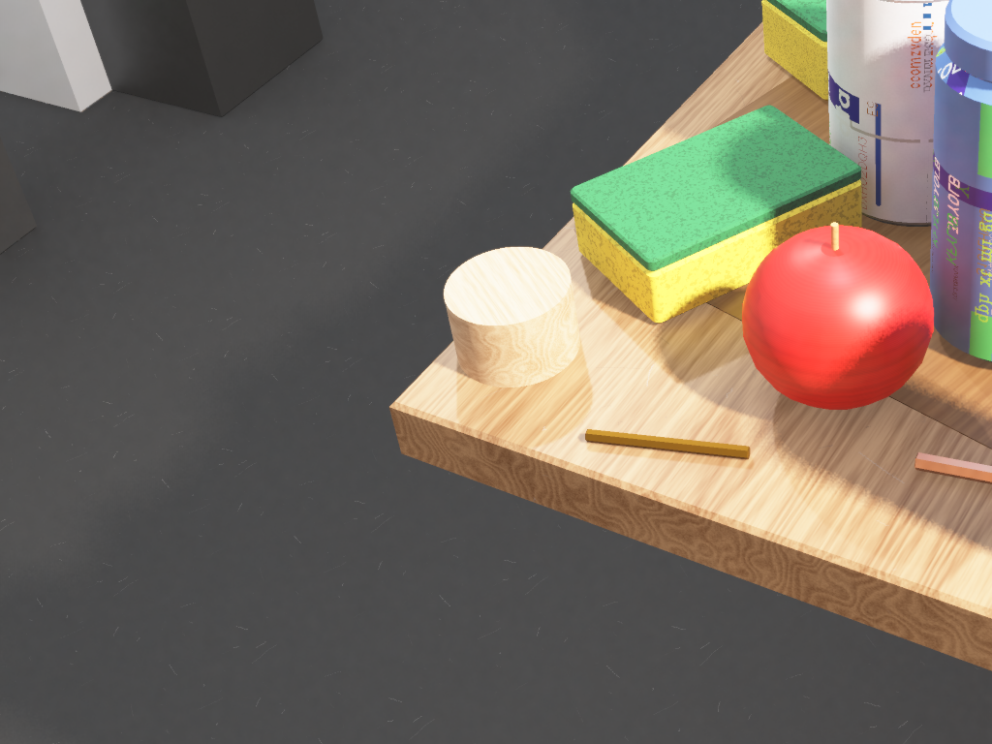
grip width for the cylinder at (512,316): 5 centimetres
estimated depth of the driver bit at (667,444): 58 centimetres
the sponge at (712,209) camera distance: 64 centimetres
